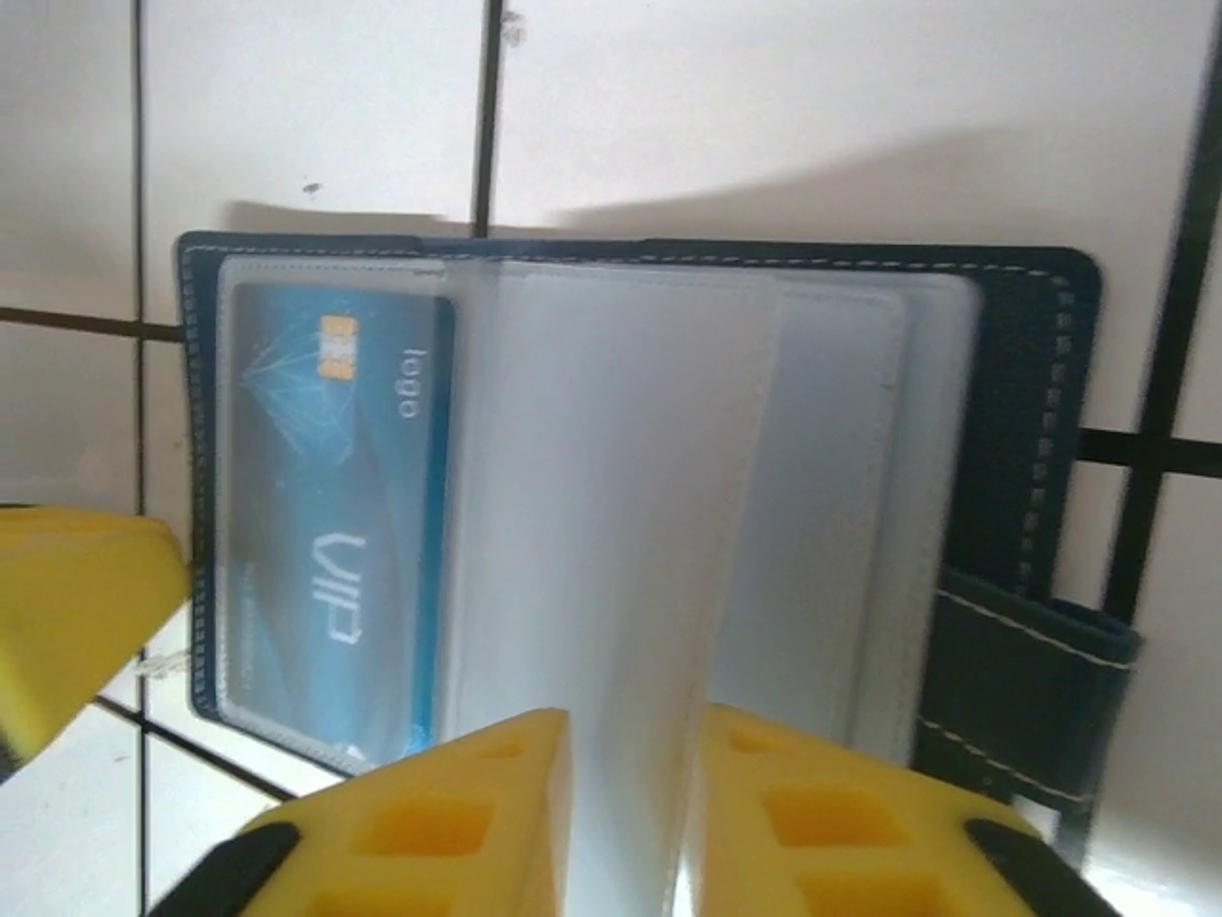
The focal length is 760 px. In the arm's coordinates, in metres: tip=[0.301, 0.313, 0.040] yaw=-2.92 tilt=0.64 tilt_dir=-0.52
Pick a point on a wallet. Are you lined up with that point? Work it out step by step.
Wallet: at (694, 463)
Where the gripper would land, going straight down: (682, 701)
Offset right in the picture ~ 0.002 m
Offset up in the picture ~ 0.033 m
Picture right, in the arm's axes = (cos(yaw), sin(yaw)) = (cos(-2.92), sin(-2.92)) = (-0.976, -0.220)
Picture up, in the arm's axes = (-sin(yaw), cos(yaw)) = (0.220, -0.976)
Move = offset right * picture right + offset up * picture up = 0.002 * (-0.976, -0.220) + 0.033 * (0.220, -0.976) = (0.005, -0.033) m
New position = tip + move = (0.301, 0.313) + (0.005, -0.033) = (0.306, 0.280) m
Length of the move = sqrt(0.005**2 + (-0.033)**2) = 0.033 m
Lined up (within 0.02 m)? 0.033 >= 0.02, so no
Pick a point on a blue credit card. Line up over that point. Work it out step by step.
Blue credit card: at (333, 377)
Where the gripper would land, going straight down: (682, 701)
Offset right in the picture ~ -0.065 m
Offset up in the picture ~ 0.048 m
Picture right, in the arm's axes = (cos(yaw), sin(yaw)) = (cos(-2.92), sin(-2.92)) = (-0.976, -0.220)
Picture up, in the arm's axes = (-sin(yaw), cos(yaw)) = (0.220, -0.976)
Move = offset right * picture right + offset up * picture up = -0.065 * (-0.976, -0.220) + 0.048 * (0.220, -0.976) = (0.074, -0.033) m
New position = tip + move = (0.301, 0.313) + (0.074, -0.033) = (0.375, 0.280) m
Length of the move = sqrt(0.074**2 + (-0.033)**2) = 0.081 m
Lined up to begin with (within 0.02 m)? 0.081 >= 0.02, so no
